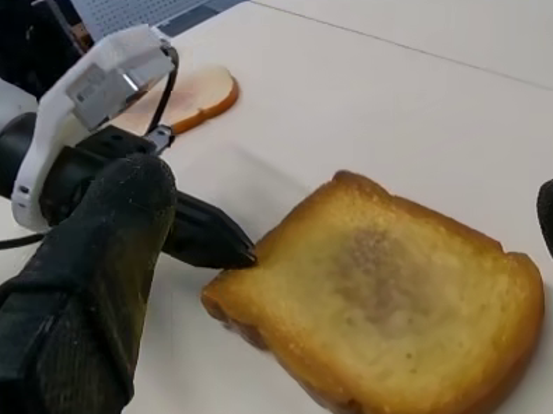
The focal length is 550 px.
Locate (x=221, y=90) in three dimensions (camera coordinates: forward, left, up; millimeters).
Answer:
(488, 48, 103)

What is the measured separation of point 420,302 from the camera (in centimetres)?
24.0

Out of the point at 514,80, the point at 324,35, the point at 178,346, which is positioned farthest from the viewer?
the point at 324,35

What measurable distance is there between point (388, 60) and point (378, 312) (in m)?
0.277

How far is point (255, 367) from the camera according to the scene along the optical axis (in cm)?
26.8

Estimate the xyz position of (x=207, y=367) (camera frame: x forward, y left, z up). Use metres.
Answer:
(0.277, 0.033, -0.077)

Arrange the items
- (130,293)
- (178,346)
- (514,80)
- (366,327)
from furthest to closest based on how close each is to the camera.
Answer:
(514,80)
(178,346)
(366,327)
(130,293)

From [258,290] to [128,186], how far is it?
0.185m

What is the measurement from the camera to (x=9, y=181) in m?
0.283

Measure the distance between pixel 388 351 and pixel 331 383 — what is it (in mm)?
26

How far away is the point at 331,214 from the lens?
29.5 centimetres

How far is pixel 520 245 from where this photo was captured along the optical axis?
27.0 centimetres

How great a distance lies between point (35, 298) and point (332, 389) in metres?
0.174

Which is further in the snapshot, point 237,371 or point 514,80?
point 514,80

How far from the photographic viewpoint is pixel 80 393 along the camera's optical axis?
70 millimetres

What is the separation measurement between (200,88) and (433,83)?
8.31 inches

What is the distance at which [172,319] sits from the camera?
0.308m

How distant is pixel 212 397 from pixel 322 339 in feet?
0.204

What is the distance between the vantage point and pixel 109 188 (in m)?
0.090

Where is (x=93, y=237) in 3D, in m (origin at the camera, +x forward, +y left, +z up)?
(0.077, 0.025, -0.004)

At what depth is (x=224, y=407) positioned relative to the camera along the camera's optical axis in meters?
0.257

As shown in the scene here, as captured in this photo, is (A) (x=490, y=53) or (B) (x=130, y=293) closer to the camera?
(B) (x=130, y=293)

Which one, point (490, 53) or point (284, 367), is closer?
point (284, 367)
